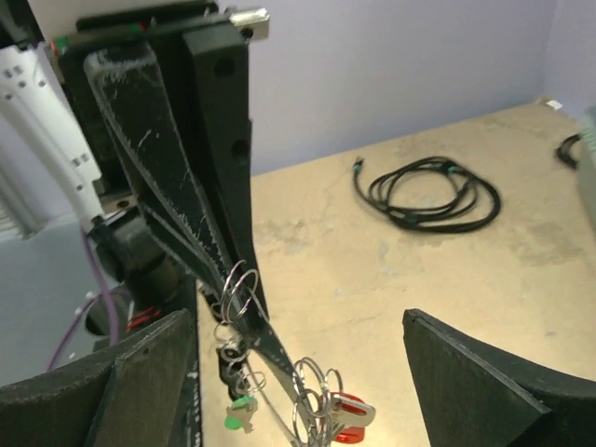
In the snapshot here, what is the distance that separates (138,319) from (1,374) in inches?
6.87

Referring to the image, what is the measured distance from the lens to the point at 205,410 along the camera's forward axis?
1.369ft

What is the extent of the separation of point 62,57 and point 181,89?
37 millimetres

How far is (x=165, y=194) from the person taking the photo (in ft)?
0.50

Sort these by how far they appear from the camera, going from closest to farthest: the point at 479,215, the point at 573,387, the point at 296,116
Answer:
the point at 573,387, the point at 479,215, the point at 296,116

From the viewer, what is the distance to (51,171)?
43.2cm

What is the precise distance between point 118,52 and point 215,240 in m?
0.07

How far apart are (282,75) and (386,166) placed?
239mm

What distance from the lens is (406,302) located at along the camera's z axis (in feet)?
1.57

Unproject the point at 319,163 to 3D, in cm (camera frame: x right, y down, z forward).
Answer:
(4.1, -11.4, 77.0)

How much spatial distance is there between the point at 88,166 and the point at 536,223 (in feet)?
1.84

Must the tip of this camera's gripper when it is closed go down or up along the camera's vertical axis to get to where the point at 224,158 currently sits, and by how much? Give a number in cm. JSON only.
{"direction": "up", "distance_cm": 5.3}

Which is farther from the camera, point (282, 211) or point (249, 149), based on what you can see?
point (282, 211)

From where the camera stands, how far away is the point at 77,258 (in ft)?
2.14

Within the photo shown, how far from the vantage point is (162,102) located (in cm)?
13.8

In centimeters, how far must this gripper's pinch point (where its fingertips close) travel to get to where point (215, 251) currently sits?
4.0

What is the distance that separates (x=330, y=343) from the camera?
1.493ft

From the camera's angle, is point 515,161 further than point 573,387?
Yes

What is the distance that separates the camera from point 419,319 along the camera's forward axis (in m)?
0.12

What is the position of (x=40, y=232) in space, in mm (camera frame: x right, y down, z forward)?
(-470, 16, 737)

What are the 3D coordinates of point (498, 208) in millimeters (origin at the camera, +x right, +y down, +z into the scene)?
(286, -22, 571)

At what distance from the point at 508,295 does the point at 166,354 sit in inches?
17.65

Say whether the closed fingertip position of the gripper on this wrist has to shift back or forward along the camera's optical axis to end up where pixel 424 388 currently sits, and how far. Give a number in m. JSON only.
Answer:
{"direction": "back", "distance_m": 0.031}

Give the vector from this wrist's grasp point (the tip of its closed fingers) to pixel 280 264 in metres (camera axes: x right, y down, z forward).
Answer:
(-0.024, 0.029, 0.425)

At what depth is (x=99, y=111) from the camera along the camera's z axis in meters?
0.15

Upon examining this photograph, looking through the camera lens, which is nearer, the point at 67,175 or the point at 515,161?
the point at 67,175

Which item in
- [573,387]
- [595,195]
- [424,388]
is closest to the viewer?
[573,387]
